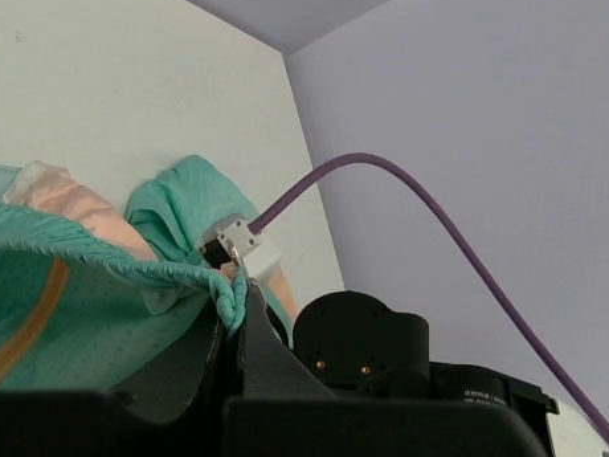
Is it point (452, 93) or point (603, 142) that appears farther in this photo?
point (452, 93)

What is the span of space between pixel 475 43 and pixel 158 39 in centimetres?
46.7

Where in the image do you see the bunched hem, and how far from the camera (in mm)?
[168, 272], 138 mm

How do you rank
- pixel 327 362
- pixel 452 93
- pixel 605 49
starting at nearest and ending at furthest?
1. pixel 327 362
2. pixel 605 49
3. pixel 452 93

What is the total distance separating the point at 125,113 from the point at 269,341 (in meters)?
0.47

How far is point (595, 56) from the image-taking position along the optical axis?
0.72 m

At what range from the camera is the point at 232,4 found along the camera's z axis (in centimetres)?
72.4

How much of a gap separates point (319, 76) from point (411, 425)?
0.91 metres

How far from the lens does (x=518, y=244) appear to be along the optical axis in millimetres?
769

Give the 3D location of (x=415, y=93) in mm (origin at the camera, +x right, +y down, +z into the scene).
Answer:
(171, -211, 831)

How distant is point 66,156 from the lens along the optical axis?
430mm

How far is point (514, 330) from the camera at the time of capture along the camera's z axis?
774mm

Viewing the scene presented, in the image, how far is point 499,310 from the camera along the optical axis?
0.78 metres

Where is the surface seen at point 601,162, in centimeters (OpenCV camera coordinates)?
(39.3, -8.8, 72.2)

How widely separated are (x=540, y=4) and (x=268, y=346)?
0.80m

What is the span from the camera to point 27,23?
17.00 inches

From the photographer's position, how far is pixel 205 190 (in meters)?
0.55

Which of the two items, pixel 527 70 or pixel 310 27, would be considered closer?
pixel 527 70
